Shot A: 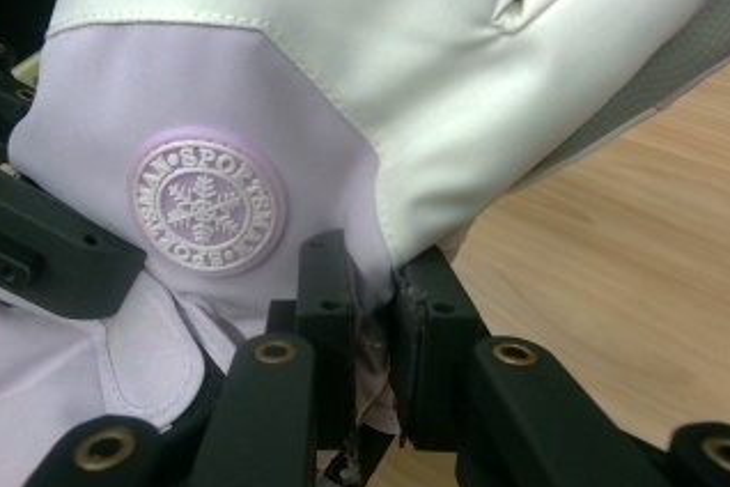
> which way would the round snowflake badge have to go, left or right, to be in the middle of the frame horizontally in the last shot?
right
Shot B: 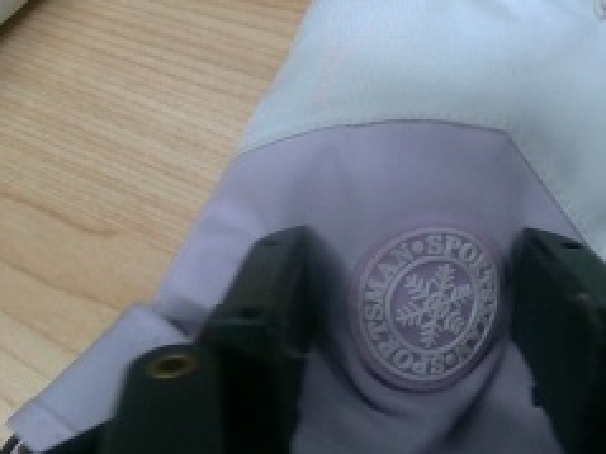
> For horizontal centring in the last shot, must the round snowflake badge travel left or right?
left
